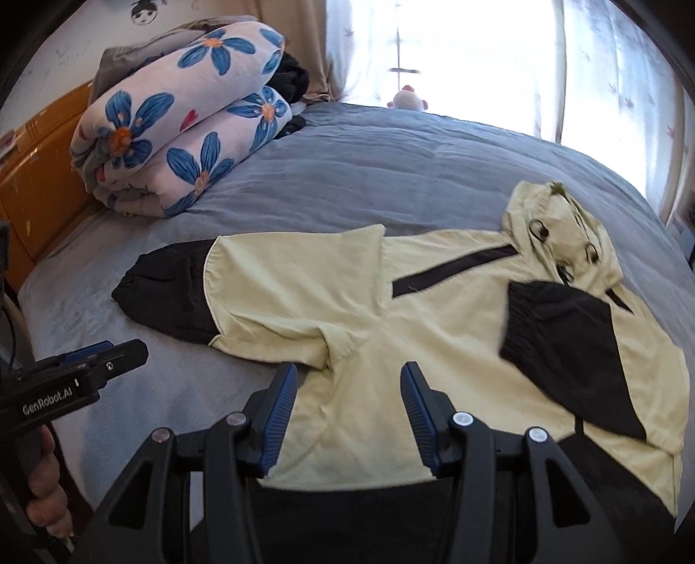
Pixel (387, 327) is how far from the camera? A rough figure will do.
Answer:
10 in or so.
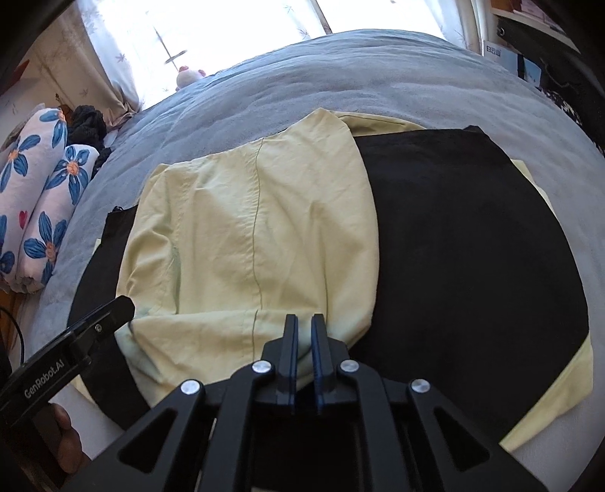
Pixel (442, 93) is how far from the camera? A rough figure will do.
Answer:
10 in or so.
